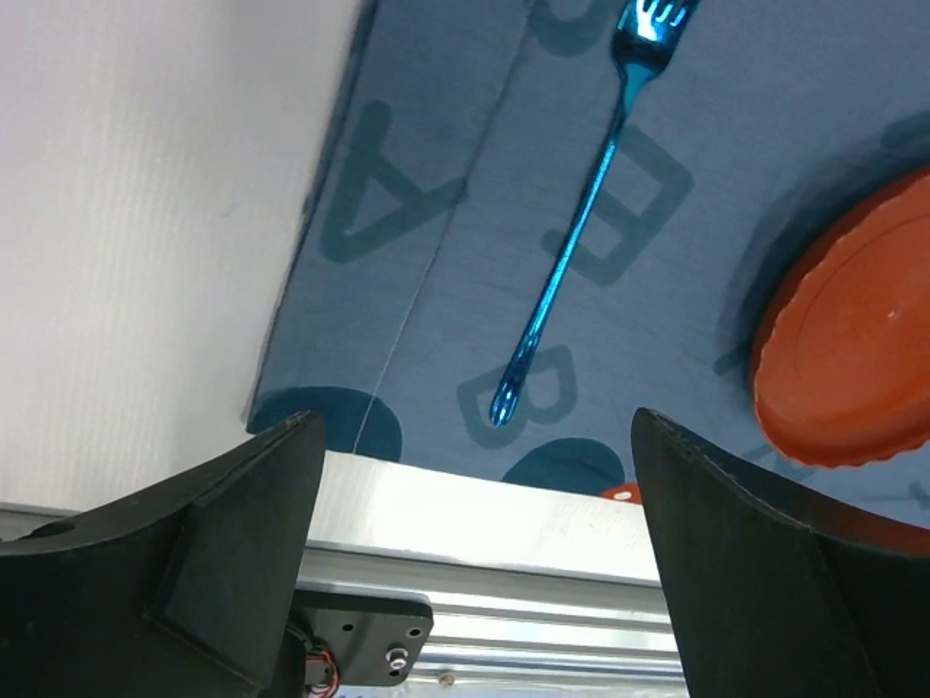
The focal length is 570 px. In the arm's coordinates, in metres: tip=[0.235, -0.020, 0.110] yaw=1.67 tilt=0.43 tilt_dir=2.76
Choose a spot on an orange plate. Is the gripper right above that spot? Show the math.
Orange plate: pixel (840, 384)
Going straight down, the gripper lands at: (430, 287)
Error right in the picture ≈ 0.217 m
Error up in the picture ≈ -0.074 m
Picture right, in the arm's axes = (cos(yaw), sin(yaw)) = (cos(1.67), sin(1.67)) = (-0.099, 0.995)
Picture up, in the arm's axes = (-sin(yaw), cos(yaw)) = (-0.995, -0.099)
Move = error right · picture right + error up · picture up = 0.217 · (-0.099, 0.995) + (-0.074) · (-0.995, -0.099) = (0.052, 0.223) m
New position = tip + move = (0.235, -0.020) + (0.052, 0.223) = (0.287, 0.203) m
Distance to move = √(0.052² + 0.223²) = 0.229 m
Lined up (within 0.02 m)? 0.229 ≥ 0.02, so no
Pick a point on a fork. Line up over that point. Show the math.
Fork: pixel (650, 25)
Going straight down, the gripper lands at: (430, 287)
Error right in the picture ≈ 0.081 m
Error up in the picture ≈ 0.092 m
Picture right, in the arm's axes = (cos(yaw), sin(yaw)) = (cos(1.67), sin(1.67)) = (-0.099, 0.995)
Picture up, in the arm's axes = (-sin(yaw), cos(yaw)) = (-0.995, -0.099)
Move = error right · picture right + error up · picture up = 0.081 · (-0.099, 0.995) + 0.092 · (-0.995, -0.099) = (-0.100, 0.071) m
New position = tip + move = (0.235, -0.020) + (-0.100, 0.071) = (0.135, 0.051) m
Distance to move = √((-0.100)² + 0.071²) = 0.123 m
Lined up before moving (within 0.02 m)? 0.123 ≥ 0.02, so no
